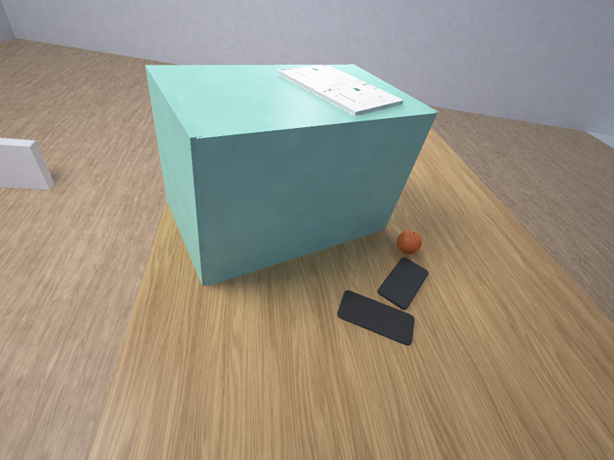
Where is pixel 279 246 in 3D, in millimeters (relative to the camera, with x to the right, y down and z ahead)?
(-60, 35, 687)

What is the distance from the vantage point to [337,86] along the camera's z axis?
2.171ft

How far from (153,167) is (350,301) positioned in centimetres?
200.3

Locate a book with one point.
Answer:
(341, 89)

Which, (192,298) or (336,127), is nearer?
(336,127)

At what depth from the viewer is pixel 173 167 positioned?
60.3 centimetres

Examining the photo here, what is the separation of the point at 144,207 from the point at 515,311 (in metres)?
1.875

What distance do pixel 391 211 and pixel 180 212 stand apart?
20.30 inches

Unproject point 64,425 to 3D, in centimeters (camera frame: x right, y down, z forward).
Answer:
(-81.5, 65.8, 105.0)

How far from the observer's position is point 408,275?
758 millimetres

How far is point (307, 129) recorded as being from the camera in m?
0.520

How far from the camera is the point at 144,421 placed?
0.459 m

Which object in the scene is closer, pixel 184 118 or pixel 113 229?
pixel 184 118

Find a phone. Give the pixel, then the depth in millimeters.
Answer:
(377, 317), 654 millimeters

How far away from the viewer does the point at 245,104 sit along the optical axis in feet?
1.776

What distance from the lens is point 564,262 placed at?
85.60 inches

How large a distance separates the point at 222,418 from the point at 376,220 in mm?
558

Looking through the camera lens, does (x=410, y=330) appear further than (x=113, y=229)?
No

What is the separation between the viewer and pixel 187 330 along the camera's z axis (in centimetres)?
57.2
